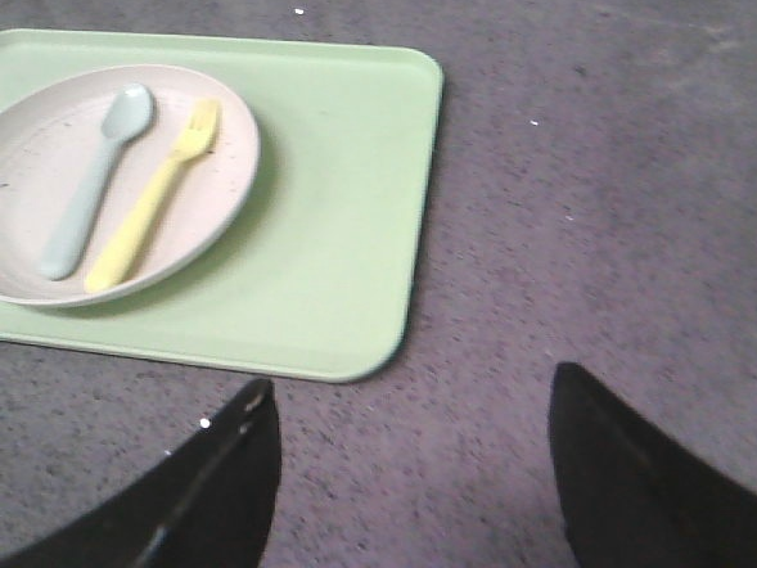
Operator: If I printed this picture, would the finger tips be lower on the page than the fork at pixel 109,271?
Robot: Yes
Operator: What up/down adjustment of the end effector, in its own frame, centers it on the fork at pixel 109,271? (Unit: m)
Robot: 0.069 m down
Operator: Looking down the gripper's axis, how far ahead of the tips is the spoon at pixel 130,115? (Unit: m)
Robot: 0.355 m
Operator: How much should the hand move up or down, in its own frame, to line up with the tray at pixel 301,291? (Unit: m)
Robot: 0.080 m down
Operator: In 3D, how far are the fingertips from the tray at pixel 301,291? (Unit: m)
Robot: 0.252 m
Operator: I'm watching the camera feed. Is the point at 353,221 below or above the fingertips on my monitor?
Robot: Above
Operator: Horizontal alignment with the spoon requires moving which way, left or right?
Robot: Left
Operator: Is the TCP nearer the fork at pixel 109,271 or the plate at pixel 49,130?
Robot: The fork
